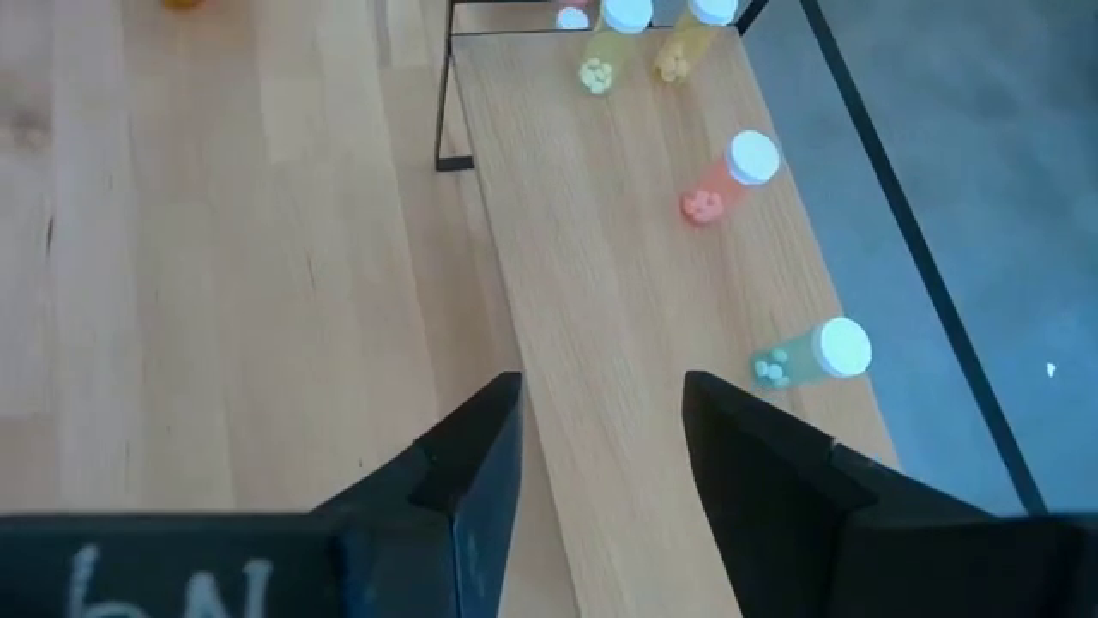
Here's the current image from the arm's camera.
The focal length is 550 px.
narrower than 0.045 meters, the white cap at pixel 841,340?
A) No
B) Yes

B) Yes

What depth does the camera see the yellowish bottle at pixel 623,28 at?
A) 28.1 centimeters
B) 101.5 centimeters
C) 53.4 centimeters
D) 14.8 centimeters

A) 28.1 centimeters

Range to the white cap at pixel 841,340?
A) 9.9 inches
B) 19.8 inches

A) 9.9 inches

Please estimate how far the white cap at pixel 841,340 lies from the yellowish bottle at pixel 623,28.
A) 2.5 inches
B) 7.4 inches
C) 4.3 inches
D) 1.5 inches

B) 7.4 inches

